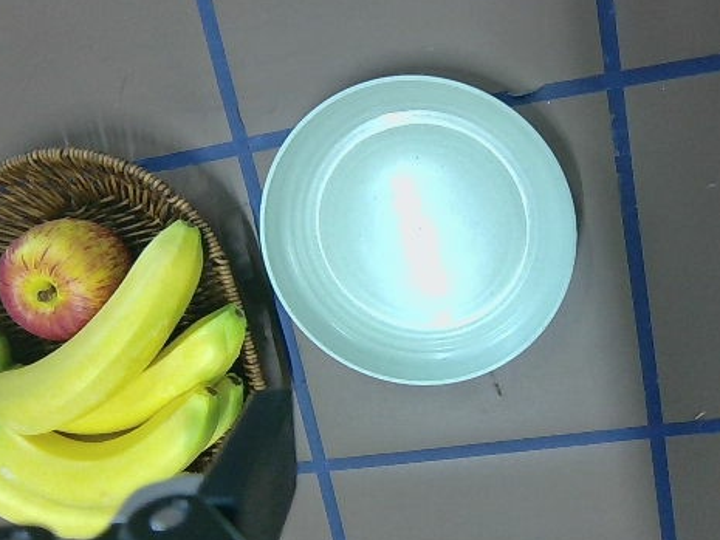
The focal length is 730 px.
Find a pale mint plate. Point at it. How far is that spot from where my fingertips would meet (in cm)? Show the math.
Where the fingertips would meet: pixel (510, 400), depth ~ 15.9 cm
Pale mint plate: pixel (420, 220), depth ~ 45.9 cm
Forward = object depth - fingertip depth = 45.9 - 15.9 = 30.0 cm
Right of the fingertips ~ -3.5 cm
Down from the fingertips ~ -4.1 cm
Distance = sqrt(forward**2 + right**2 + down**2) = sqrt(30.0**2 + (-3.5)**2 + (-4.1)**2) = 30.5 cm
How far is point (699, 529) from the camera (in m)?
0.506
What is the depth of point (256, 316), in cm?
49.6
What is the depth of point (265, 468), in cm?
12.4
